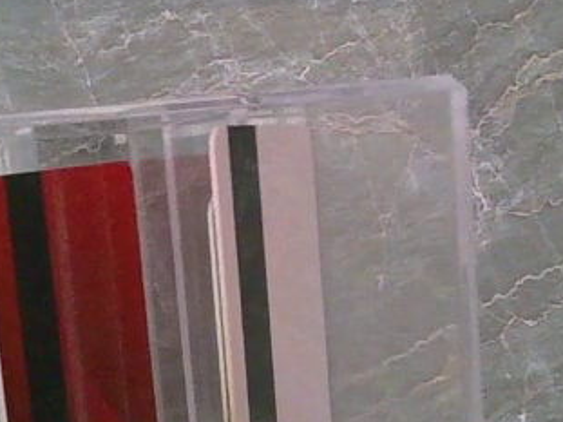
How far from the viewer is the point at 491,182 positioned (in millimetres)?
180

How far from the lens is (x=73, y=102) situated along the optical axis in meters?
0.16

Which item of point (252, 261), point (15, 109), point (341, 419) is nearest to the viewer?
point (252, 261)

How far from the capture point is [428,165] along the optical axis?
0.577ft

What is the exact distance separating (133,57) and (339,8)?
5.0 centimetres

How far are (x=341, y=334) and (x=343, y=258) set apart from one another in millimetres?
19

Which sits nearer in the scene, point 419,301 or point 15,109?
point 15,109

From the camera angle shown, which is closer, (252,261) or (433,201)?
(252,261)

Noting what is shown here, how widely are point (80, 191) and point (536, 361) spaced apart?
0.419 ft

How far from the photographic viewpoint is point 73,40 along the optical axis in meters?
0.16

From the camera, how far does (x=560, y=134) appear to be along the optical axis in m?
0.18

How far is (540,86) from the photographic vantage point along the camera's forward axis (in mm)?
181

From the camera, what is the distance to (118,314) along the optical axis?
12.1 centimetres

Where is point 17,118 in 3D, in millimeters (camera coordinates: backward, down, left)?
(-155, -21, 59)

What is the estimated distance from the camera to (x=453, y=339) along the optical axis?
18.1 centimetres

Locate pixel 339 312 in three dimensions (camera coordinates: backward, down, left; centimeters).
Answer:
(-17.4, 2.5, -1.4)

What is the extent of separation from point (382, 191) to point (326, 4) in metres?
0.05

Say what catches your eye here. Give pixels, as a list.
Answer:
- clear stand [415, 229]
